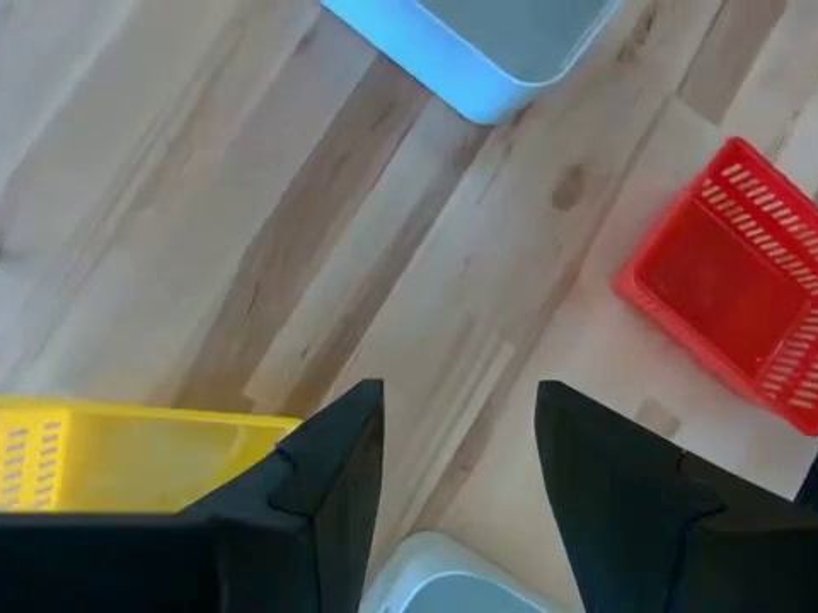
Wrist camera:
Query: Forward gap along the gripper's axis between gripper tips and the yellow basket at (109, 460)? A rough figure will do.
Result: The yellow basket at (109, 460): 17 centimeters.
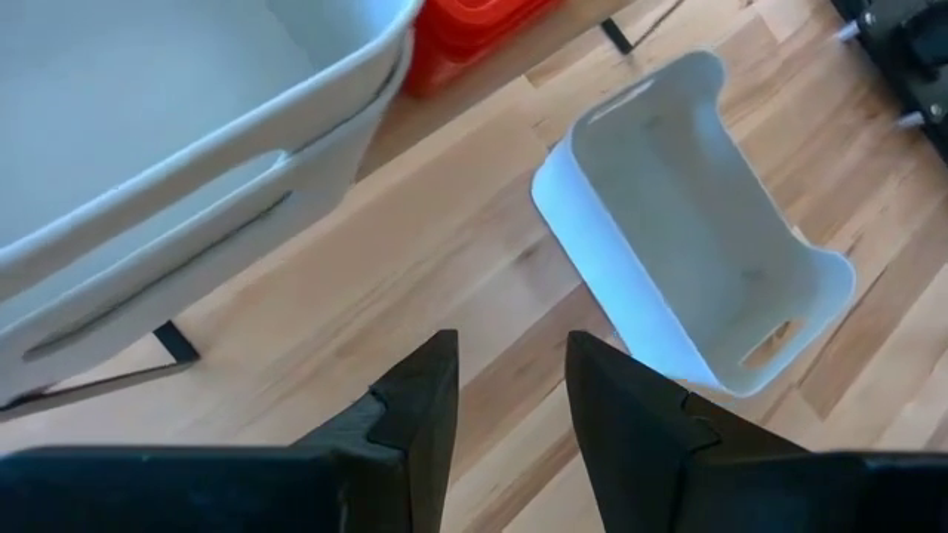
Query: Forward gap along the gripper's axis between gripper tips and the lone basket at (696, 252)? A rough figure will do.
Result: The lone basket at (696, 252): 27 centimeters.
